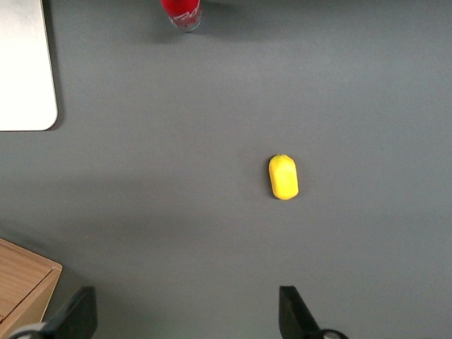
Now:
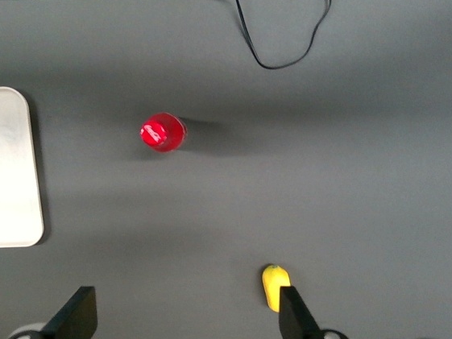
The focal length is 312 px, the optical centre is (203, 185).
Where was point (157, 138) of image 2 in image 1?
out of view
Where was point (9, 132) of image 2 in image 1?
[20, 10]
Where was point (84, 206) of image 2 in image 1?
[96, 91]
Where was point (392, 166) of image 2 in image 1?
[405, 57]
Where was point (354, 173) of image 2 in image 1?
[365, 63]
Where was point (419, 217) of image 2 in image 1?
[426, 111]
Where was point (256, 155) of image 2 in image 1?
[269, 41]
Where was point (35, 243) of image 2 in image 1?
[49, 128]
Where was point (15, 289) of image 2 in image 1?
[31, 175]
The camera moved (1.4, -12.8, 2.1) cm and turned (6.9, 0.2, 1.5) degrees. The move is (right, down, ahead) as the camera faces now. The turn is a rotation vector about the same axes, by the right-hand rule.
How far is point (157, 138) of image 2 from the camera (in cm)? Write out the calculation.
Match in image 1: out of view, so can't triangulate
Estimated depth: about 32.8 cm
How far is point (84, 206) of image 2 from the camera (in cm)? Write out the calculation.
Match in image 1: (96, 91)
Lens distortion: small
Corrected for the turn = (96, 91) rotated by (-6.9, -0.2, -1.5) degrees = (96, 133)
Disparity in y = 133 - 206 = -73 px
Pixels from centre = 133 - 185 = -52 px
Depth = (focal length * move down - pixels from centre * move ahead) / disparity = (312 * (-12.8) - (-52) * 2.1) / (-73) = (-3993.6 - (-109.2)) / (-73) = -3884.4 / (-73) = 53.2 cm
